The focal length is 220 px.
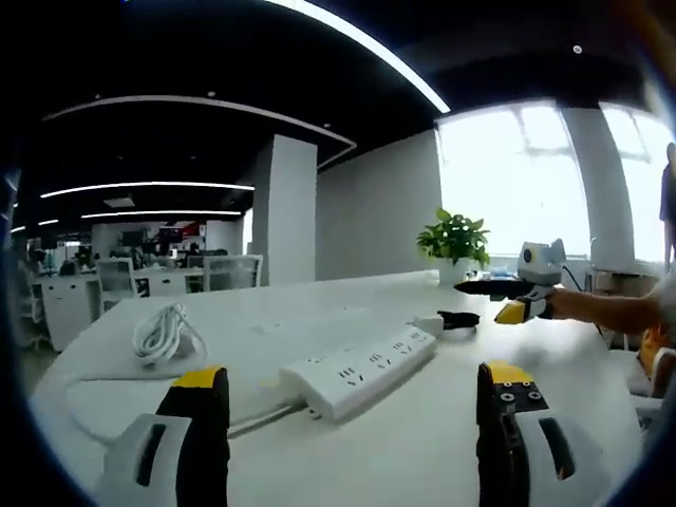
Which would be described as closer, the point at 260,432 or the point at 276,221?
the point at 260,432

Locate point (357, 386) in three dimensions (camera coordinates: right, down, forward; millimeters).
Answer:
(9, 111, 186)

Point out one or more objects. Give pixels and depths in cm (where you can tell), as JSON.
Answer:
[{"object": "power strip", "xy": [362, 370], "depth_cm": 21.1}, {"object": "pale bench", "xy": [423, 454]}]

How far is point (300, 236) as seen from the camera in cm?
300.7

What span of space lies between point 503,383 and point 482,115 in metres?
2.942

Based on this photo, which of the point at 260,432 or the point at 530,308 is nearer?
the point at 260,432

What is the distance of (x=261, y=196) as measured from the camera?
2.828 metres

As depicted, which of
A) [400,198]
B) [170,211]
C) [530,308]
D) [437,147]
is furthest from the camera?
[170,211]

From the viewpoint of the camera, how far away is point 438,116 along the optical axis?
7.217ft

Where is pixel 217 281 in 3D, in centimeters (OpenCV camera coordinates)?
(-89.8, 10.6, 134.7)

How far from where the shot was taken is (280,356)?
298 millimetres

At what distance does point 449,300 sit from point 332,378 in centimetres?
56.4

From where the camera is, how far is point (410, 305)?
60.8 cm

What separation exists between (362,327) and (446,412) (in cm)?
28.2

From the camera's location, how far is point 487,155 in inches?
74.39

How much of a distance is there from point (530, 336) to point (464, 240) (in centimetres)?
69.7

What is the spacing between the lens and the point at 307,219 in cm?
306.8

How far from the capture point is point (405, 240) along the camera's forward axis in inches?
105.87
